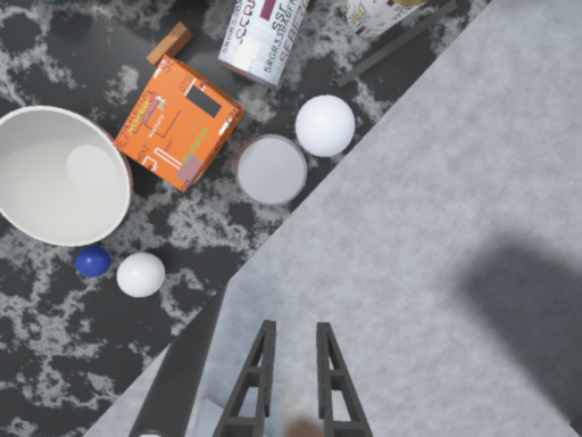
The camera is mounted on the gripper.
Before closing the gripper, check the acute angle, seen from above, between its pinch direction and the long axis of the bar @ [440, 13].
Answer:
34°.
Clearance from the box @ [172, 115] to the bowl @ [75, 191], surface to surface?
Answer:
0.5 cm.
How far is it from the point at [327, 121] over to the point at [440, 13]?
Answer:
17.7 cm.
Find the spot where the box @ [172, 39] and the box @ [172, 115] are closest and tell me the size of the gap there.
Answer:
1.7 cm.
